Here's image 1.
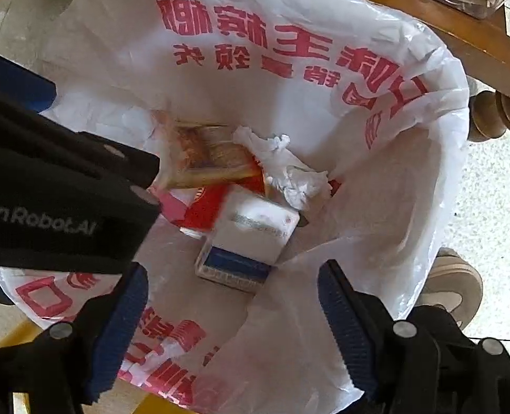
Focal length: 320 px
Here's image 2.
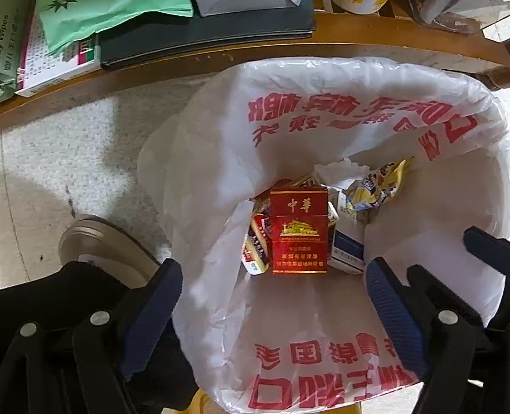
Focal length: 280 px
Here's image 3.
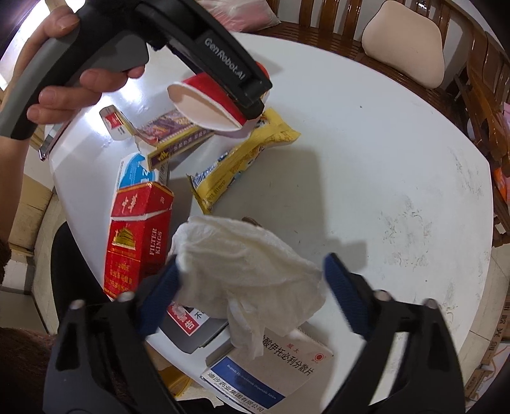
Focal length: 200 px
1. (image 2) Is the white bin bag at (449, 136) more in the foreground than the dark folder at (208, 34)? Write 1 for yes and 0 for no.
0
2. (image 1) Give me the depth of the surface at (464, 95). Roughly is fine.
0.12 metres
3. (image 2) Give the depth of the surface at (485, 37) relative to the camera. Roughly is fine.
0.17 metres
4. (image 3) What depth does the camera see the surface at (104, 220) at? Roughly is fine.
0.18 metres
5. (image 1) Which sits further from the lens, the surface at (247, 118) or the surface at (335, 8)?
The surface at (247, 118)
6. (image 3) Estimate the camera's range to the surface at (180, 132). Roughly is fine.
0.16 metres
